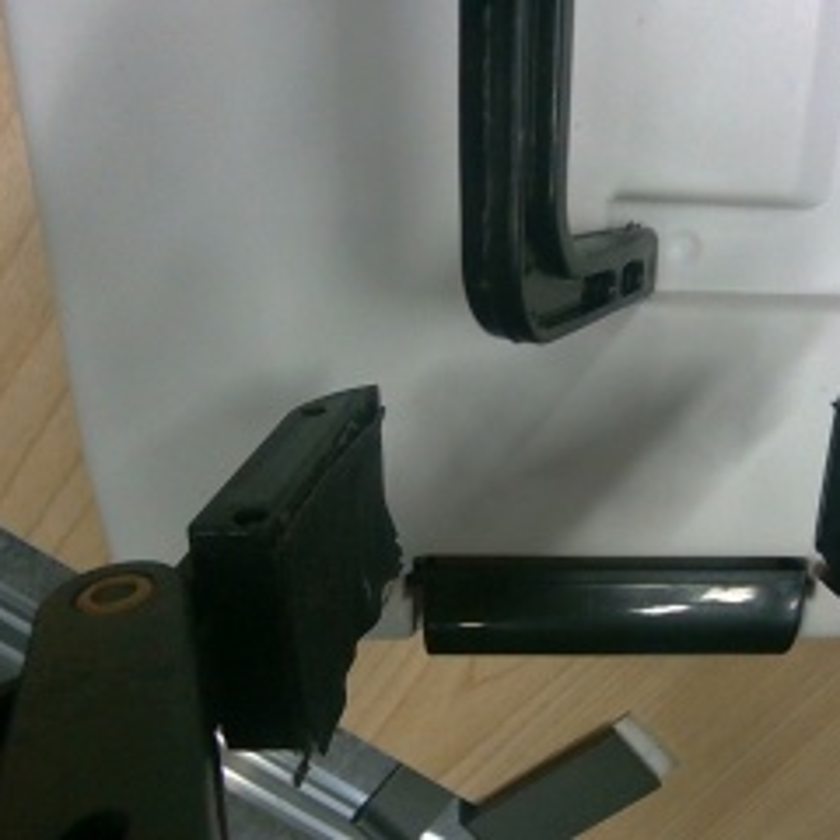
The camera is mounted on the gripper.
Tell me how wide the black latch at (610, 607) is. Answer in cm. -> Approx. 1.7 cm.
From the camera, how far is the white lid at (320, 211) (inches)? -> Approx. 4.3 in.
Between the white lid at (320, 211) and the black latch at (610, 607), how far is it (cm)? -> Approx. 7.9 cm.
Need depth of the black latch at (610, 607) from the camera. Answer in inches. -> Approx. 5.1 in.
